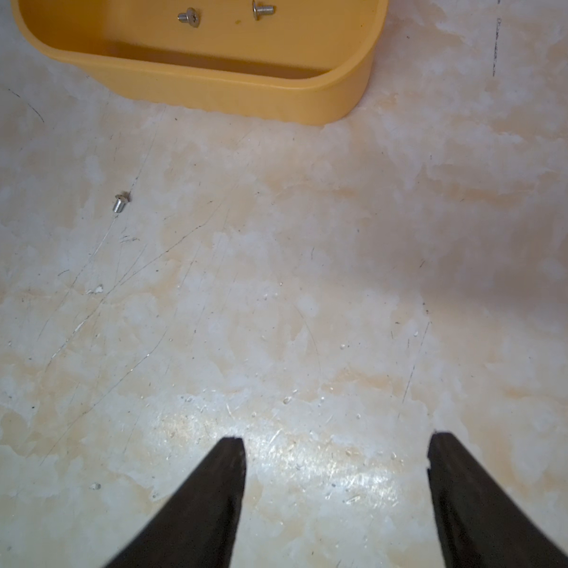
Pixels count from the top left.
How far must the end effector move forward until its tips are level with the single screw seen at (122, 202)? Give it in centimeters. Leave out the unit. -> 19.4
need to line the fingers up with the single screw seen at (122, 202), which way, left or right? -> left
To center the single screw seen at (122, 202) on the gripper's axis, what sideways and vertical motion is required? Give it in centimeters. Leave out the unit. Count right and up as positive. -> (-17.2, 2.5)
